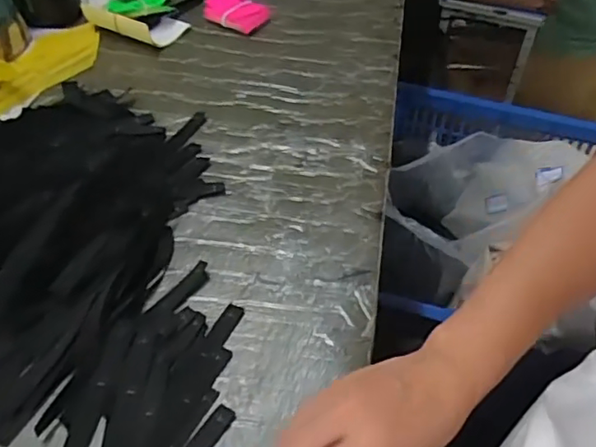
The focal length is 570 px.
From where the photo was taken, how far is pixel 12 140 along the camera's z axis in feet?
1.790

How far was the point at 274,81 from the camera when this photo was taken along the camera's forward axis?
62.7cm

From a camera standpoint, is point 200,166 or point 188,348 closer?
point 188,348

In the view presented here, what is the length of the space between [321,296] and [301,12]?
1.363ft

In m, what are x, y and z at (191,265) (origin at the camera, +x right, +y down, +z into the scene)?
(-0.083, 0.032, 0.479)

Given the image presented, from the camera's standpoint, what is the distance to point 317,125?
0.581 m

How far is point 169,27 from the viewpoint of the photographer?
26.83 inches

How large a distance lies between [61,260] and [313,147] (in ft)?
0.788

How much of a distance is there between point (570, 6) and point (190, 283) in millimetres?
1333

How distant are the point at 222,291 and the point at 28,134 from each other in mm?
248

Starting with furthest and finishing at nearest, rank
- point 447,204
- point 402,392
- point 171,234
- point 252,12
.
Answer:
point 447,204 > point 252,12 > point 171,234 > point 402,392

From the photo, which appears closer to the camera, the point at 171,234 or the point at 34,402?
the point at 34,402

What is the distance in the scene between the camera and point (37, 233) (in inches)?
18.51

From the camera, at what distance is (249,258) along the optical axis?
48.4cm

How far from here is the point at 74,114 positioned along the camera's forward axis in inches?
22.39

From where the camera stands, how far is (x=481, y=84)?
4.237 feet

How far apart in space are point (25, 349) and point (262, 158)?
245 millimetres

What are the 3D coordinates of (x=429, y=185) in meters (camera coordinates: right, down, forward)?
(0.187, -0.054, 0.787)

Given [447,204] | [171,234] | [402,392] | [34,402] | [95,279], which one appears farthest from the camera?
[447,204]

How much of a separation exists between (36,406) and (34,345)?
41 millimetres

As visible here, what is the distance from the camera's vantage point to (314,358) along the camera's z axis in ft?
1.398

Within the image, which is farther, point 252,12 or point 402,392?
point 252,12

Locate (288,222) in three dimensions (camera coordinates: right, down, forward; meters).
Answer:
(-0.006, -0.002, 0.505)
